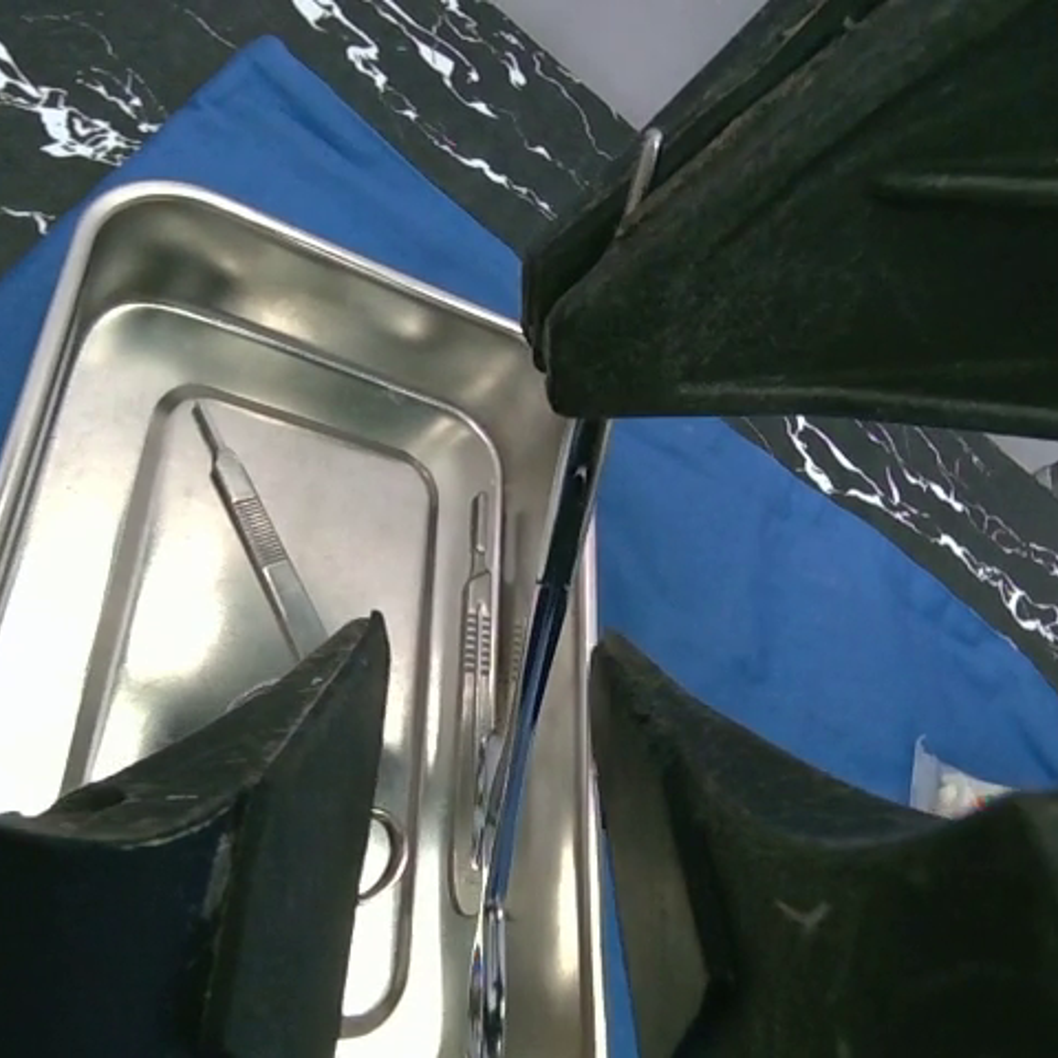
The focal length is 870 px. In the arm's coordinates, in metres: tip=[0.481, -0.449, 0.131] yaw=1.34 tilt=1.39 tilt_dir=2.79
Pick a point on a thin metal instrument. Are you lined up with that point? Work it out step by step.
Thin metal instrument: pixel (556, 585)
Going straight down, the gripper lands at: (482, 644)
Gap right in the picture: about -0.006 m, ignoring height (the point only appears right of the landing spot because of the viewpoint)
Gap up in the picture: about -0.001 m
Picture right, in the arm's axes = (cos(yaw), sin(yaw)) = (cos(1.34), sin(1.34)) = (0.229, 0.973)
Picture up, in the arm's axes = (-sin(yaw), cos(yaw)) = (-0.973, 0.229)
Move = gap right * picture right + gap up * picture up = -0.006 * (0.229, 0.973) + (-0.001) * (-0.973, 0.229) = (0.000, -0.006) m
Target = tip + move = (0.481, -0.449) + (0.000, -0.006) = (0.481, -0.455) m
Distance to move = sqrt(0.000^2 + (-0.006)^2) = 0.006 m
Lined up (within 0.02 m)? 0.006 < 0.02, so yes
